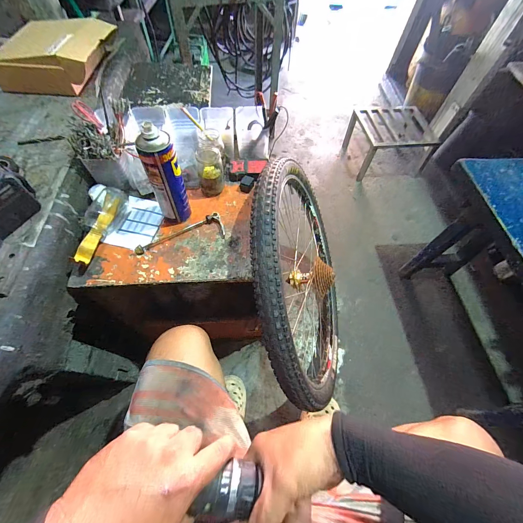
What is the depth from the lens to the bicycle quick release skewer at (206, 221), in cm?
59.6
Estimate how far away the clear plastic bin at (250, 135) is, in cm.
71.7
